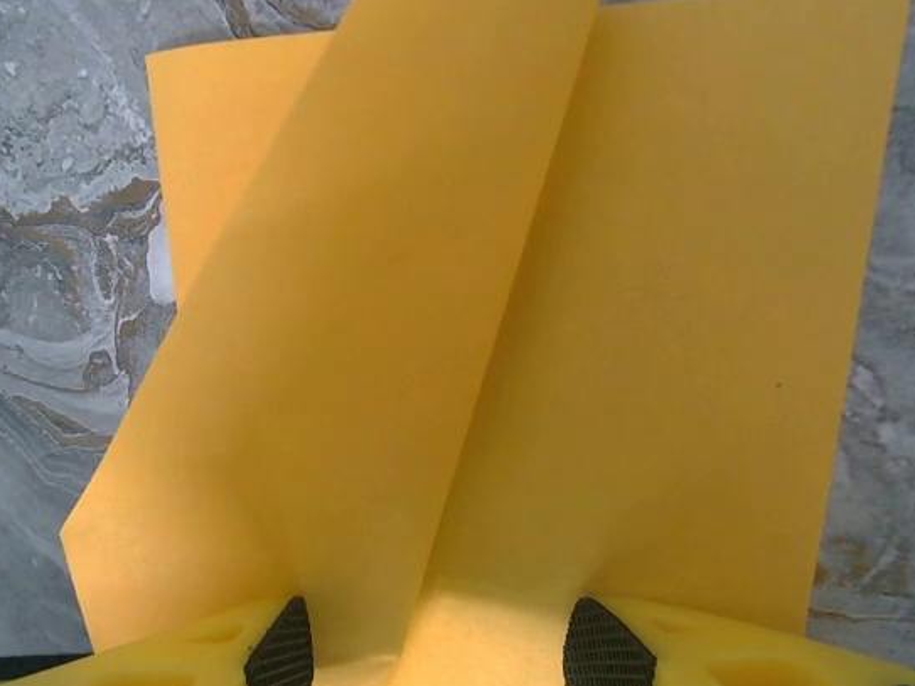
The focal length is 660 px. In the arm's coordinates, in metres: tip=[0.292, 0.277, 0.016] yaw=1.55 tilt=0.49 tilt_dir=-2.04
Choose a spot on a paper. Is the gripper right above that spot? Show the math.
Paper: pixel (379, 408)
Going straight down, the gripper lands at: (459, 613)
Gap right in the image: about -0.009 m
Gap up in the image: about 0.032 m
Image right, in the arm's axes = (cos(yaw), sin(yaw)) = (cos(1.55), sin(1.55)) = (0.021, 1.000)
Image up, in the arm's axes = (-sin(yaw), cos(yaw)) = (-1.000, 0.021)
Move = gap right * image right + gap up * image up = -0.009 * (0.021, 1.000) + 0.032 * (-1.000, 0.021) = (-0.032, -0.008) m
Target = tip + move = (0.292, 0.277) + (-0.032, -0.008) = (0.260, 0.269) m
Length of the move = sqrt((-0.032)^2 + (-0.008)^2) = 0.033 m
Lined up (within 0.02 m)? 0.033 >= 0.02, so no
